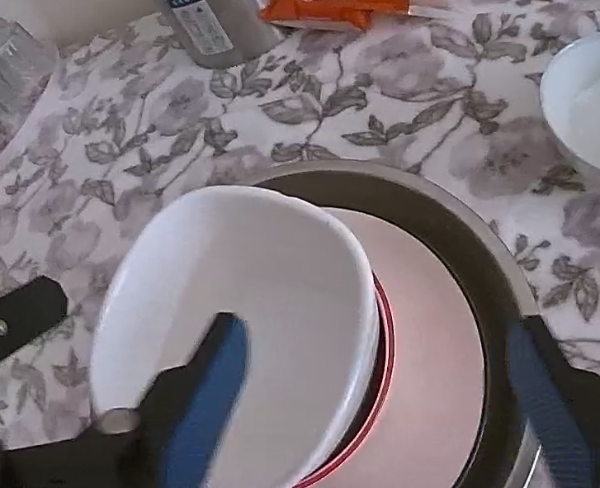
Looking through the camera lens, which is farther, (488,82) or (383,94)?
(383,94)

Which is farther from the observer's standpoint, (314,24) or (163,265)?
(314,24)

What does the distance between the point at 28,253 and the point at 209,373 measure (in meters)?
0.432

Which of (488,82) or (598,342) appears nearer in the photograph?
(598,342)

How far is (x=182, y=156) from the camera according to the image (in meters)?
0.422

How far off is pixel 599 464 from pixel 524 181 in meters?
0.254

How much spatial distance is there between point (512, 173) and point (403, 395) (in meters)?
0.163

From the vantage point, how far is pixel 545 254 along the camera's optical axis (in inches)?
10.37

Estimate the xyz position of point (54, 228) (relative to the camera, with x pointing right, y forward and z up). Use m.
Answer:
(-0.238, 0.450, 0.009)

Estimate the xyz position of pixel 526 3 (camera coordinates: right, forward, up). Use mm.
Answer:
(184, 355, 197)

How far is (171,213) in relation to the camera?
0.656ft

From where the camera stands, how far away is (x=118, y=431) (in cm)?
8.1

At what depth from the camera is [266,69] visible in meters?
0.435

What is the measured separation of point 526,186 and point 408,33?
178 mm

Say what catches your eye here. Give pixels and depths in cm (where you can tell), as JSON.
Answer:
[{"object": "steel-rimmed tray", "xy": [498, 258], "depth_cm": 21.5}, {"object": "white bowl", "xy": [250, 308]}]

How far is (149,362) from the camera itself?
202mm

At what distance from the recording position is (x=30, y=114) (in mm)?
559

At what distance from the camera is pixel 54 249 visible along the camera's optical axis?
43.3cm
